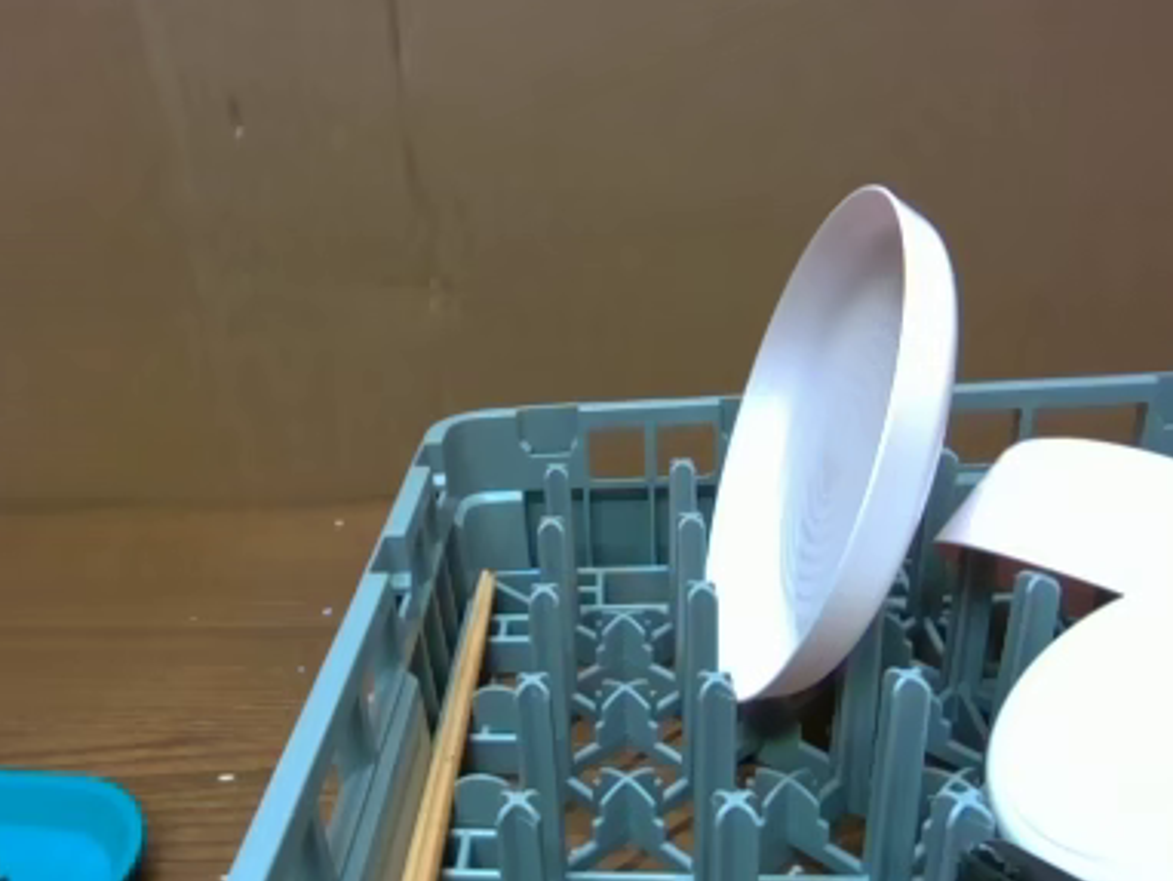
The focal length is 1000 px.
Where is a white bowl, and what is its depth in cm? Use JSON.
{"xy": [842, 412], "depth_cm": 38.0}
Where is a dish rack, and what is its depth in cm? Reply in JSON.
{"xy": [756, 836], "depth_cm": 23.6}
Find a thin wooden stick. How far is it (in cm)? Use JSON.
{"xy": [455, 716], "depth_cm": 38.4}
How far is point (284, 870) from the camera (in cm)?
22.9
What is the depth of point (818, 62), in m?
0.510
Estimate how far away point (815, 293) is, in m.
0.395
